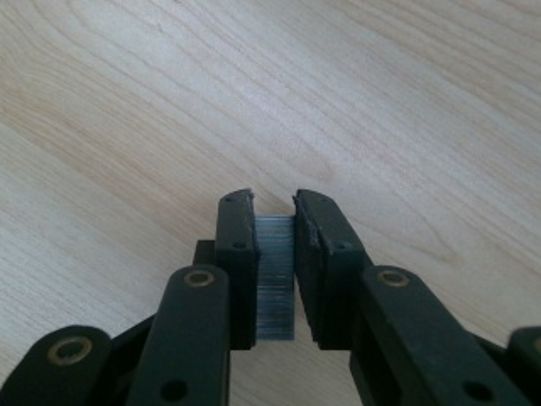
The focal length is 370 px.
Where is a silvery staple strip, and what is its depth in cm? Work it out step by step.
Pixel: (276, 283)
Edges: (274, 215), (274, 339)
Size in the image = 339 - 215 = 124 px
True size ≈ 3.2 cm
Depth = focal length × true size / size in the image = 370 × 3.2 / 124 = 9.5 cm
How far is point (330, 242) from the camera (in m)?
0.075
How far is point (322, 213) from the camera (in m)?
0.086
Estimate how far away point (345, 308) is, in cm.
7.7
